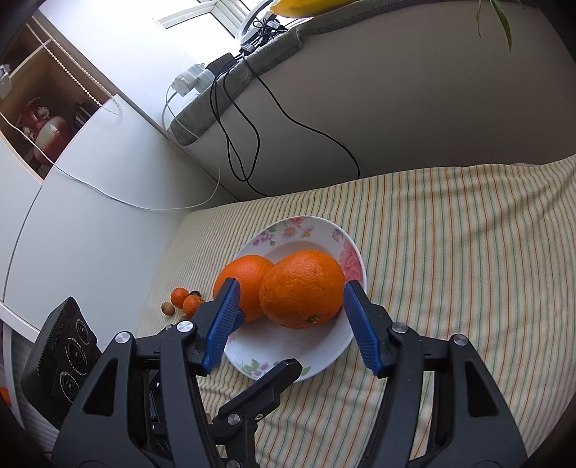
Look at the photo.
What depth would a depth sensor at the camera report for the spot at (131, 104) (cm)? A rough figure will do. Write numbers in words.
forty-one centimetres
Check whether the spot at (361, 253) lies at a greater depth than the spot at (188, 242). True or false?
false
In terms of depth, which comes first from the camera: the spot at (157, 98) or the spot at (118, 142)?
the spot at (118, 142)
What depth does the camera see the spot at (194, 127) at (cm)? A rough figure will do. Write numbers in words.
forty-five centimetres
